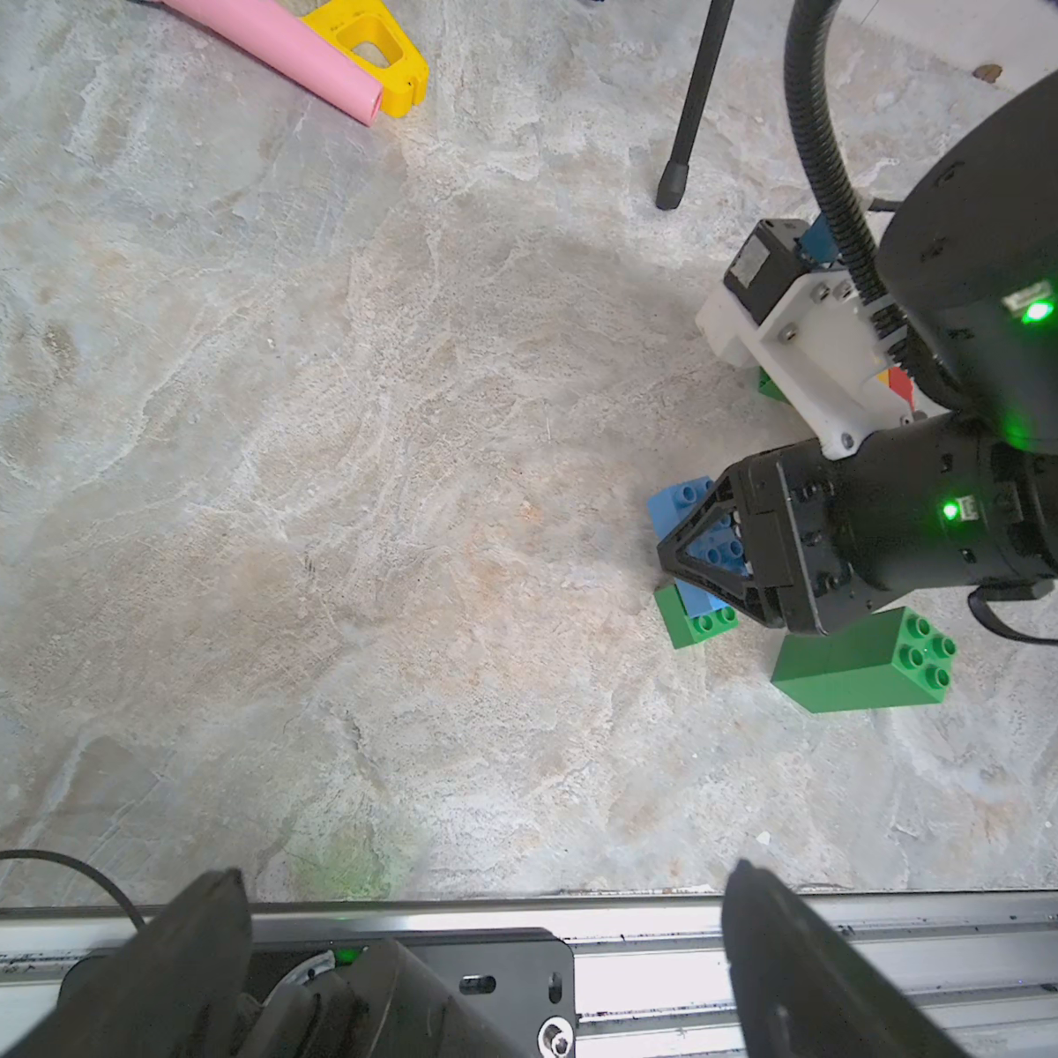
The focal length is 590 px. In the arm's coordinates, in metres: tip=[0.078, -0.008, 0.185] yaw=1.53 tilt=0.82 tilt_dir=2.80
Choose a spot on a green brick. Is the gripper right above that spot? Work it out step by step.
Green brick: pixel (858, 659)
Spot straight below the gripper: (366, 804)
Error right in the image: about 0.227 m
Error up in the image: about 0.059 m
Image right, in the arm's axes = (cos(yaw), sin(yaw)) = (cos(1.53), sin(1.53)) = (0.041, 0.999)
Image up, in the arm's axes = (-sin(yaw), cos(yaw)) = (-0.999, 0.041)
Move = error right * image right + error up * image up = 0.227 * (0.041, 0.999) + 0.059 * (-0.999, 0.041) = (-0.050, 0.229) m
Goal = tip + move = (0.078, -0.008) + (-0.050, 0.229) = (0.028, 0.221) m
Distance to move = sqrt((-0.050)^2 + 0.229^2) = 0.234 m
Lined up (within 0.02 m)? 0.234 >= 0.02, so no
